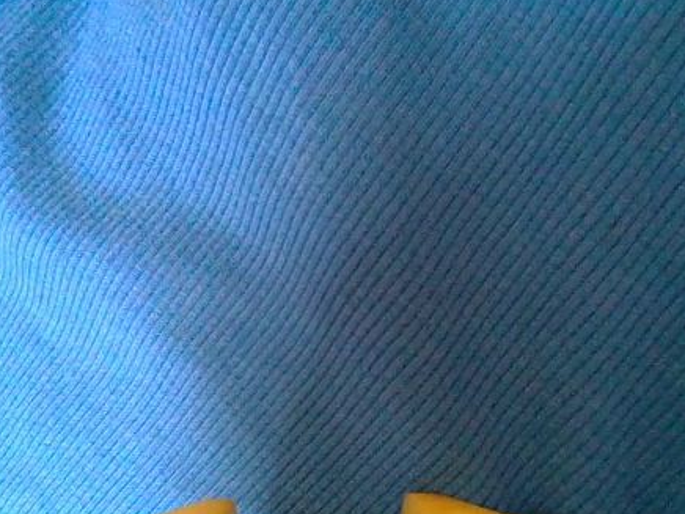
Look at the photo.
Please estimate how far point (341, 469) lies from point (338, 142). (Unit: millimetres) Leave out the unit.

49

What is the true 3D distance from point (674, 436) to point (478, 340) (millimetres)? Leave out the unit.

27

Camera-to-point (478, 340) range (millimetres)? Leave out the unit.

87

